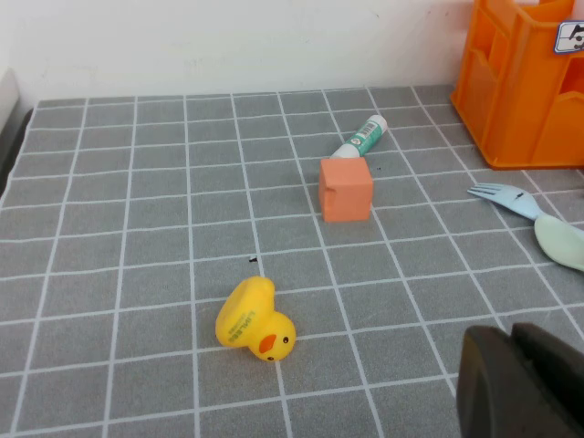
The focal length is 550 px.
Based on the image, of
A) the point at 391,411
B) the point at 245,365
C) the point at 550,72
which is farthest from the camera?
the point at 550,72

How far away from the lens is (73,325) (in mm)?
359

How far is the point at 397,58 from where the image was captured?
61.3 cm

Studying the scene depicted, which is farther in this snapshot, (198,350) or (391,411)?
(198,350)

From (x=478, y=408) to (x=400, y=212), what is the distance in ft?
1.185

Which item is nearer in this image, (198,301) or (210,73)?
(198,301)

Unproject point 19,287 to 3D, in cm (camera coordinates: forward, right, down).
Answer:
(38.4, -18.6, 4.3)

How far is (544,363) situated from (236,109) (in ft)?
1.695

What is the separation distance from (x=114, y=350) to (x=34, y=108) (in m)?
0.345

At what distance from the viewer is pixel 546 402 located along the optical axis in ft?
0.266

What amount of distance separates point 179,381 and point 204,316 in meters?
0.051

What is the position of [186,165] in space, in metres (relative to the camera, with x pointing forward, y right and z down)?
(0.500, -0.092, -0.055)

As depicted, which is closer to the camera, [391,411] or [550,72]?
[391,411]

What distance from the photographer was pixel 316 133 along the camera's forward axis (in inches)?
21.38

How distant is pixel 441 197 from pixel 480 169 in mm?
61

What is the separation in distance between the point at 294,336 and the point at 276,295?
0.056m

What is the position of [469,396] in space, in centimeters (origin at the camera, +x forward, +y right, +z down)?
(10.6, 3.5, 3.3)

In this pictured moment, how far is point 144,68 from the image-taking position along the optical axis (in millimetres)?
592

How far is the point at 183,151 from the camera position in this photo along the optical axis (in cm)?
51.8

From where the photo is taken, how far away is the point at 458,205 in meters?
0.459

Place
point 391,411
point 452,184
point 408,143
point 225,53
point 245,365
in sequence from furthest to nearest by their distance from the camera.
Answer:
point 225,53, point 408,143, point 452,184, point 245,365, point 391,411

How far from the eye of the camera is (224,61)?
0.595m

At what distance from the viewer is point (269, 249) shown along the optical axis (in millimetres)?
416
